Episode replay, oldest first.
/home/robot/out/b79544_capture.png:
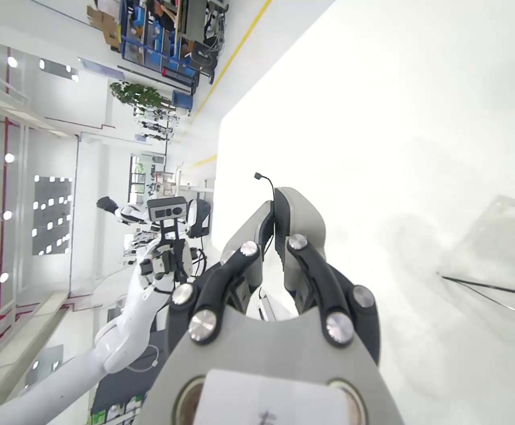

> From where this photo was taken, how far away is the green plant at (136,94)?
4.29 m
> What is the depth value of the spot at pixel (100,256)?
4.75 m
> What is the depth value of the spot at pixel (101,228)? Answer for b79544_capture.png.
4.79 m
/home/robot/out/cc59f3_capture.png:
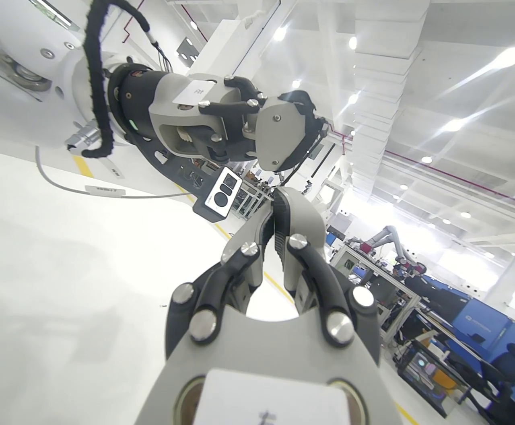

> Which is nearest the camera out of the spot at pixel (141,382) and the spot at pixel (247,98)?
the spot at pixel (247,98)
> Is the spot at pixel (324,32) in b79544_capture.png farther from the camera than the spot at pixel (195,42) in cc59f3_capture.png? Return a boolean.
false
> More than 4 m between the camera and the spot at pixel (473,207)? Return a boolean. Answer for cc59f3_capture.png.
true
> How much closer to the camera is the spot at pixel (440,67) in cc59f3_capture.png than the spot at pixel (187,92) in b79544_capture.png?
1.02 m
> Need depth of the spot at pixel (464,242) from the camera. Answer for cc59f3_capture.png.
5.74 m
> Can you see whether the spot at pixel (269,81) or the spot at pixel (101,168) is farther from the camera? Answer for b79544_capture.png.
the spot at pixel (101,168)
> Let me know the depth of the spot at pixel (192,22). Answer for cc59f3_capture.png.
5.85 m
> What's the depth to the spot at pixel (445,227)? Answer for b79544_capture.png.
0.18 m
